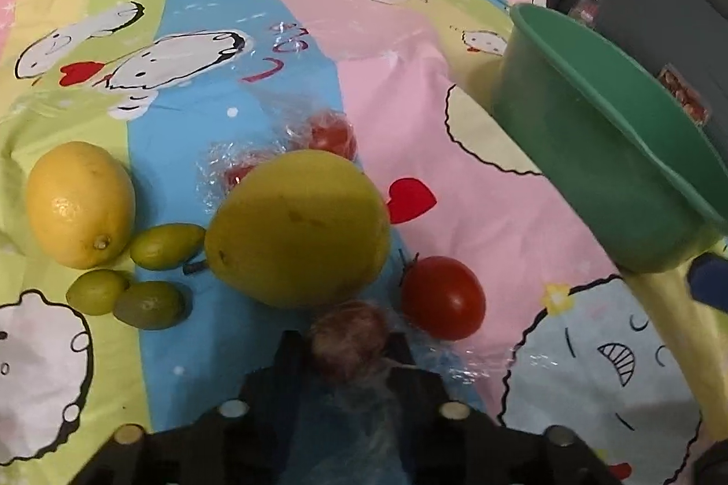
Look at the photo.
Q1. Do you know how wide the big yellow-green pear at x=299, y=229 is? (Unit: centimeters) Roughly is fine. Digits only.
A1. 5

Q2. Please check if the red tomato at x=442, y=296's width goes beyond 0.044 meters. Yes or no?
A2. No

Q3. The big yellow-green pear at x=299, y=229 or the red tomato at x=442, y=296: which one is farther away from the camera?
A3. red tomato

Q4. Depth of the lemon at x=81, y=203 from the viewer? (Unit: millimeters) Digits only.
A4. 107

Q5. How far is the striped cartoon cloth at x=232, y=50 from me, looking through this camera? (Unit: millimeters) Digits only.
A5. 204

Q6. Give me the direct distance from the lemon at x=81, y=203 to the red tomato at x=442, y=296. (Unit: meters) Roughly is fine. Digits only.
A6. 0.14

